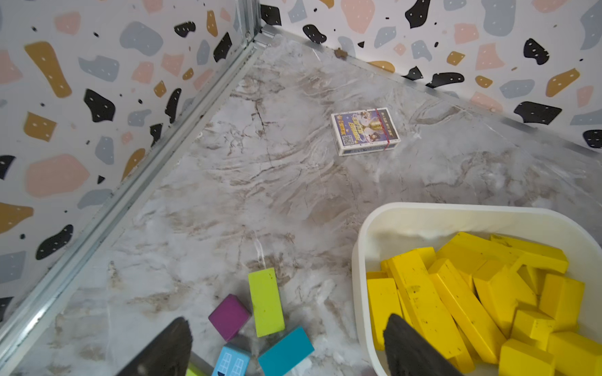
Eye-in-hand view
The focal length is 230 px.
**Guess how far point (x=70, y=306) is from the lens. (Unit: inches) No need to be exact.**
9

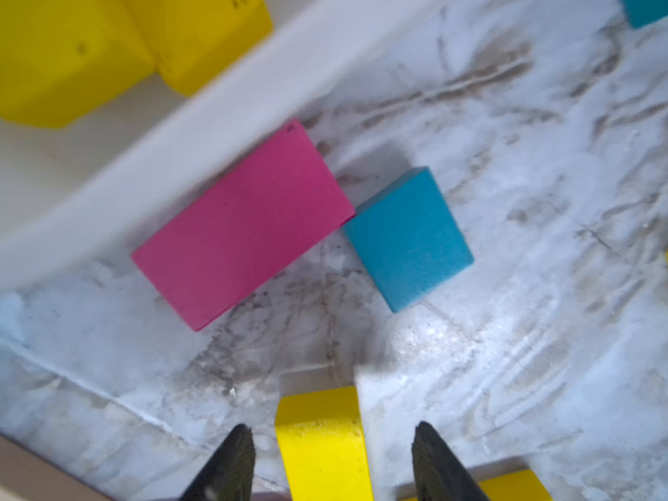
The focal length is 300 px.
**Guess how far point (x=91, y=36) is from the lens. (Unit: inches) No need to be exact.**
2

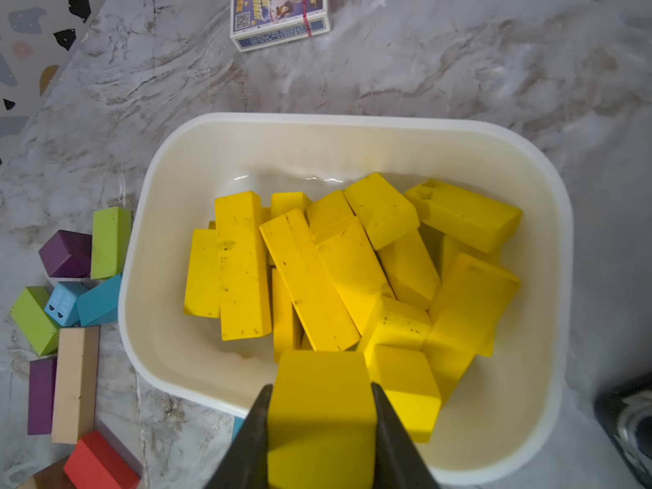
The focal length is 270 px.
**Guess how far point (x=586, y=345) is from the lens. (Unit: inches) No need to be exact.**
7

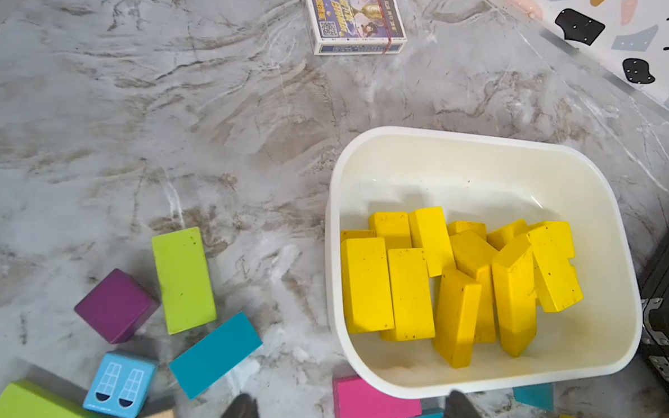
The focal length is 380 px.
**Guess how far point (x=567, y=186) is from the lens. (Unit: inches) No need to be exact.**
12

